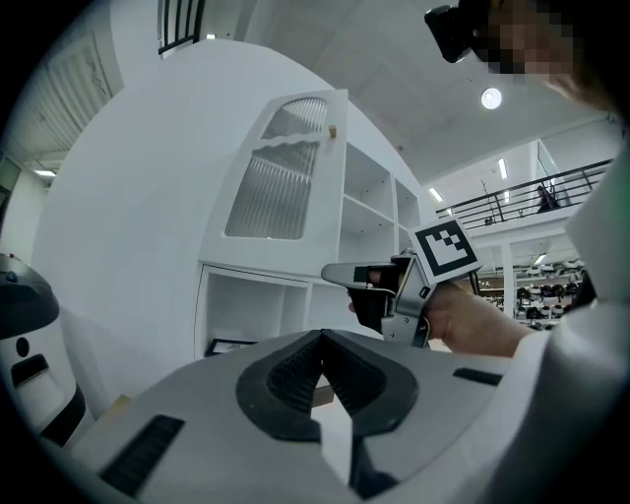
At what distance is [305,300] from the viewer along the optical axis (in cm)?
39.8

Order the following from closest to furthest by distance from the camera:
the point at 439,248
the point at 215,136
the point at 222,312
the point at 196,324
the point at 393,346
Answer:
the point at 393,346 → the point at 439,248 → the point at 196,324 → the point at 215,136 → the point at 222,312

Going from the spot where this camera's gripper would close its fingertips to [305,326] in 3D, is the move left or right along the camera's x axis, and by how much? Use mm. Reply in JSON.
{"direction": "left", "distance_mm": 40}

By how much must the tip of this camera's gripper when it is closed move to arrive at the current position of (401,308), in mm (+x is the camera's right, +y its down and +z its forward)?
(73, 0, 18)

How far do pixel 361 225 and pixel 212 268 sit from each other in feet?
2.152

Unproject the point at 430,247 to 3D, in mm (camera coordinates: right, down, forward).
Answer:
(112, -6, 126)

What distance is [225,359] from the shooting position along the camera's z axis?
2.37 inches

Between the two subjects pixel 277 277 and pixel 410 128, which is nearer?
pixel 277 277

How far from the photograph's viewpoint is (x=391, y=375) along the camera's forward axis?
0.048 meters

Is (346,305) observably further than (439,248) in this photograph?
Yes

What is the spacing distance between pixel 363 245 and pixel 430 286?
0.697 metres

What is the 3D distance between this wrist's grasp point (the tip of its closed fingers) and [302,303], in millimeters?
316

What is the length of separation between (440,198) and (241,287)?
6.866 meters

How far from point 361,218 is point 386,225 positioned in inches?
5.50

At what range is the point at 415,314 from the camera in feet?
0.398

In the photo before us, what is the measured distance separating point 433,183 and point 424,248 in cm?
604.4

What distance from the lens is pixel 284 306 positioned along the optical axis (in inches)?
21.55

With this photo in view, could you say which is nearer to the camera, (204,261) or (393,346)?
(393,346)

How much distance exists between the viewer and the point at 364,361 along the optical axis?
6.2 centimetres

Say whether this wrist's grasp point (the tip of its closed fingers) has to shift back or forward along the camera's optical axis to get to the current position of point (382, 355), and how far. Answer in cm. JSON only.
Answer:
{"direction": "back", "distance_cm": 4.5}

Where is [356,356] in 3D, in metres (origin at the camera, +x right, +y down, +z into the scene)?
(0.021, 0.055, 0.068)

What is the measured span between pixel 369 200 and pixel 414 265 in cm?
79.8

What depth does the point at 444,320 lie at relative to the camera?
0.391 ft

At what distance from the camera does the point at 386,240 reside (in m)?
0.669

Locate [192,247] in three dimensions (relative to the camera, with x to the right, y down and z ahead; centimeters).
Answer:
(-29.3, -1.3, 28.8)

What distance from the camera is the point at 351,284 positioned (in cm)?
18.2

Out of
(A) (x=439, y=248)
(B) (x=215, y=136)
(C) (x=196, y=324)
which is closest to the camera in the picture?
(A) (x=439, y=248)
